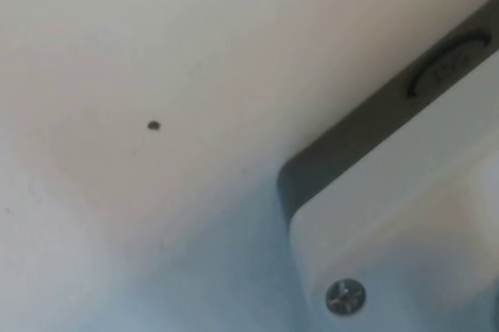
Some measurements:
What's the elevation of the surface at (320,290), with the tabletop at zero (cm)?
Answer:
6.6
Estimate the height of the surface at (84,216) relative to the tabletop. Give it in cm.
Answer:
0.0
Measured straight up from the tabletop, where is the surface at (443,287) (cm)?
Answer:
6.7
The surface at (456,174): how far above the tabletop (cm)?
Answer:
6.5
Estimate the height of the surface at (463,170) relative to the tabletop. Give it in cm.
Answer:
6.5
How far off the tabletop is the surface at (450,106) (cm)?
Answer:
5.0
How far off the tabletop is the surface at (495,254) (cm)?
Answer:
6.7
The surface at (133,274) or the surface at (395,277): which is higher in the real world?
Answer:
surface at (395,277)
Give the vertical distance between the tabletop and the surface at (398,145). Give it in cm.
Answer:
4.9
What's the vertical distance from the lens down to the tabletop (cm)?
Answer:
18.5
